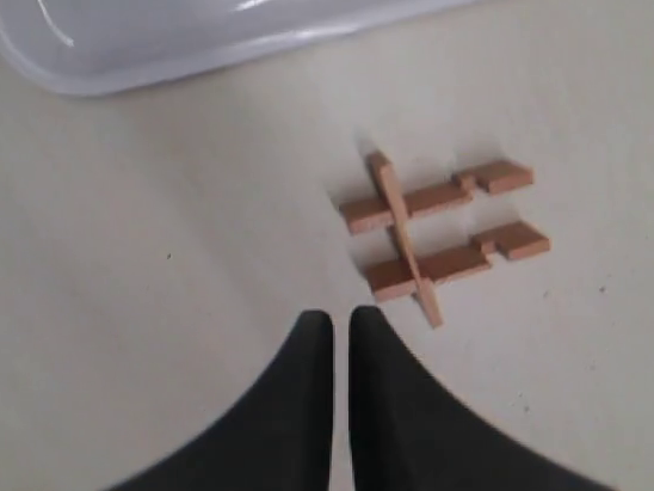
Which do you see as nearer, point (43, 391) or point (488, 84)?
point (488, 84)

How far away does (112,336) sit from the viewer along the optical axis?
0.258m

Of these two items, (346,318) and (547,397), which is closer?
(346,318)

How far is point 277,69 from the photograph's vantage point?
22.7 cm

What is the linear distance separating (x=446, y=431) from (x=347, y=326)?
3.9 cm

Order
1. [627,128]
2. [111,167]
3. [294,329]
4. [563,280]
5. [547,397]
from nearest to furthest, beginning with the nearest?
[294,329]
[111,167]
[627,128]
[563,280]
[547,397]

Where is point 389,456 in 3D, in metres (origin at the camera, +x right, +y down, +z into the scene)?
(0.007, 0.023, 0.066)

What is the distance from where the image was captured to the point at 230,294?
10.13 inches

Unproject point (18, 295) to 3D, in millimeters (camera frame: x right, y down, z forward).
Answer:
(-128, 21, 246)

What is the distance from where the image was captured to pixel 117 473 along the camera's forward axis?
28.3 cm

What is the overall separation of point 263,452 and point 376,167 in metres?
0.178

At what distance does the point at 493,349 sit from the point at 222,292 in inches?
5.11

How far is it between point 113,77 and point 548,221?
7.50 inches

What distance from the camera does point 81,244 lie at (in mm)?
242

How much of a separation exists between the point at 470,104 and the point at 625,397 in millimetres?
171

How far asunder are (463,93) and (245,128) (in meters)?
0.090

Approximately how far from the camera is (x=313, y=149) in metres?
0.240

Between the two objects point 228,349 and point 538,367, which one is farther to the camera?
point 538,367

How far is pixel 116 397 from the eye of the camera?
0.881ft

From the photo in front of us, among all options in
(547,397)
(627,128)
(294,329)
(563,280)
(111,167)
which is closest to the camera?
(294,329)

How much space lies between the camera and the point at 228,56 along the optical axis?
21.4 centimetres

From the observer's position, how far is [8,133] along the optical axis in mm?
223

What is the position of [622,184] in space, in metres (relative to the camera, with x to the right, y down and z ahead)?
(0.130, -0.027, 0.262)
